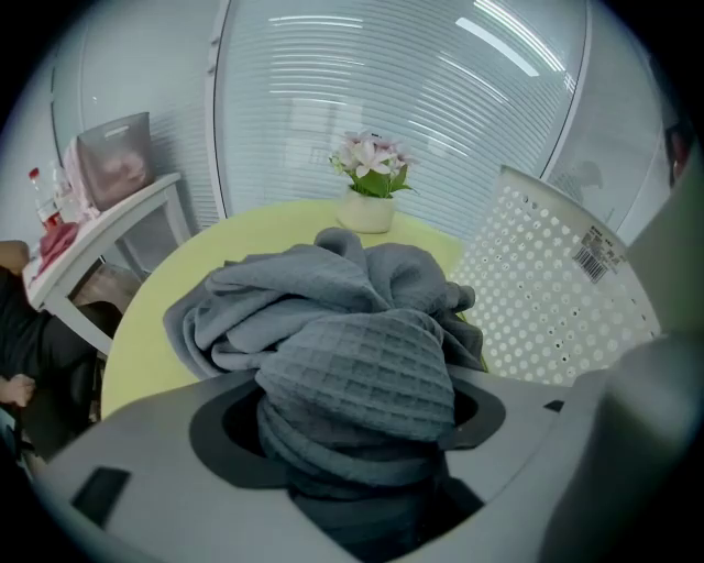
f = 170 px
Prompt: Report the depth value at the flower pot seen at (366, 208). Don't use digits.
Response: Thirty-one centimetres

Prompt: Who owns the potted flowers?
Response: Can't tell from the photo.

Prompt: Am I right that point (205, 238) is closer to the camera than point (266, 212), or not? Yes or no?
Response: Yes

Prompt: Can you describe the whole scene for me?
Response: A gripper is holding a crumpled grey textured cloth above a round yellow-green table, with a pot of pink and white flowers and a white perforated basket nearby. On the left, a white table holds a bin and a bottle with a red cap, and part of a person in dark clothing is visible. Behind it all are glass panels with horizontal blinds.

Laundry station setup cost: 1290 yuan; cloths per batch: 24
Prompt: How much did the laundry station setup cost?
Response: The laundry station setup cost 1290 yuan.

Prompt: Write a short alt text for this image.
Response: A gripper holds a bunched grey cloth over a round yellow-green table.

